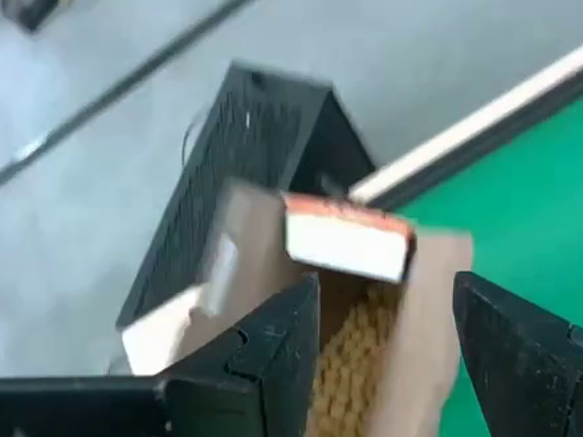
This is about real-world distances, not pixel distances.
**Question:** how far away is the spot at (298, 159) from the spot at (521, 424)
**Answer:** Roughly 769 millimeters.

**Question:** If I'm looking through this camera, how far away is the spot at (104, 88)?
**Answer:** It's 1905 millimeters away.

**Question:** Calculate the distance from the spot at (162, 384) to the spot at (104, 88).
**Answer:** They're about 2095 millimeters apart.

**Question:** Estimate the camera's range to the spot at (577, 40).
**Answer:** Roughly 1188 millimeters from the viewpoint.

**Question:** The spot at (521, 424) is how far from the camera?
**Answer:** That's 69 millimeters.

